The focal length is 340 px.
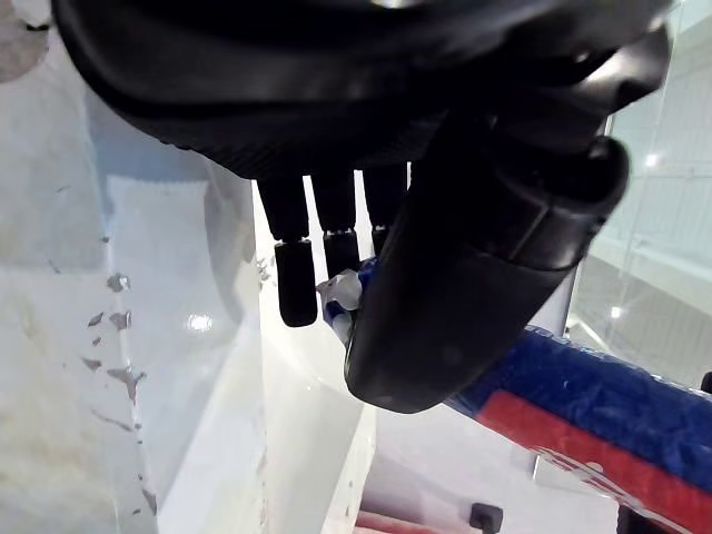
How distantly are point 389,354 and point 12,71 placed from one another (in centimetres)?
13.0

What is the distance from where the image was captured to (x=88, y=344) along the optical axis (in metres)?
0.109

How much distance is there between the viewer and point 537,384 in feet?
0.280

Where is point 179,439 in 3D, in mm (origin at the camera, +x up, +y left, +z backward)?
(-63, 77, -135)

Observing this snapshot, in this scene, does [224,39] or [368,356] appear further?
[368,356]

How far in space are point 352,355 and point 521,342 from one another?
0.047 meters

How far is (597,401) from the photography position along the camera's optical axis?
0.081 m

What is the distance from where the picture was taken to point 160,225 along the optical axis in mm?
120

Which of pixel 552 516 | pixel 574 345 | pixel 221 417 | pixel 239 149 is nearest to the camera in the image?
pixel 239 149

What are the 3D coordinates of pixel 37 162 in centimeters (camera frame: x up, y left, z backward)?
(3.4, 9.7, -9.6)

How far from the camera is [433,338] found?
0.202 feet

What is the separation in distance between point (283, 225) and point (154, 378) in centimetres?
7.1

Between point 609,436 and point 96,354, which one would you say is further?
point 96,354

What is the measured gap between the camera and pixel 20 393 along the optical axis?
0.120m

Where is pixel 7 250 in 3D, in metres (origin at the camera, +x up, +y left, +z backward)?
(0.010, 0.117, -0.106)

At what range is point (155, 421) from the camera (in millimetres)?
123

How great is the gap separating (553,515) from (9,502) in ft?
2.509

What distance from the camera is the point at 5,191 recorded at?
0.332ft

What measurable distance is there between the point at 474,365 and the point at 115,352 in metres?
0.111

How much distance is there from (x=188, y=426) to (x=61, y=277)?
72mm

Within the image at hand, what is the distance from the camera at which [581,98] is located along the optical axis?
4.3 centimetres

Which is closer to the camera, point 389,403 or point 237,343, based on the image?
point 389,403

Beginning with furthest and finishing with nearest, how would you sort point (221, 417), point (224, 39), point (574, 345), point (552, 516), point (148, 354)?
1. point (552, 516)
2. point (221, 417)
3. point (148, 354)
4. point (574, 345)
5. point (224, 39)
